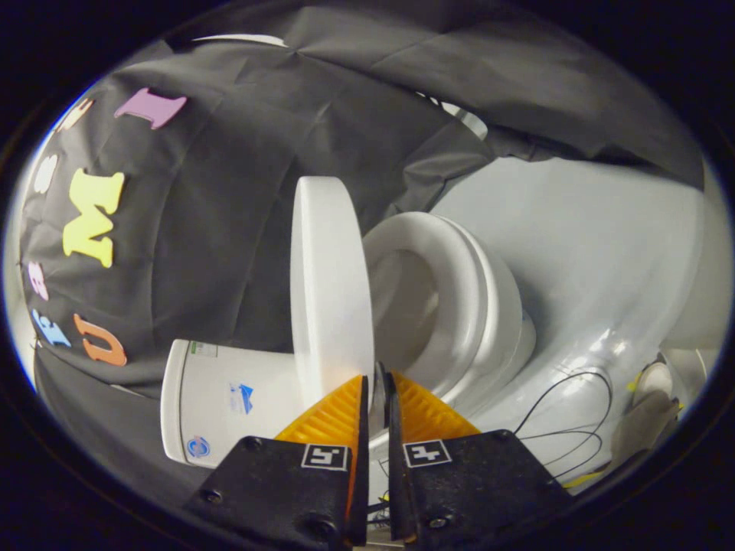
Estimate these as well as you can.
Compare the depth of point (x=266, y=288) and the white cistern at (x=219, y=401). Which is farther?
Point (x=266, y=288).
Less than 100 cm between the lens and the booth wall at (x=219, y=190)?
Yes.
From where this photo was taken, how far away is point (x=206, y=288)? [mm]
837 mm.
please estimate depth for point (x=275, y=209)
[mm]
861 mm.
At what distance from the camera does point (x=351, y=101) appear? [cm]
64.3 cm.
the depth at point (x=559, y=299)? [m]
0.402 m.
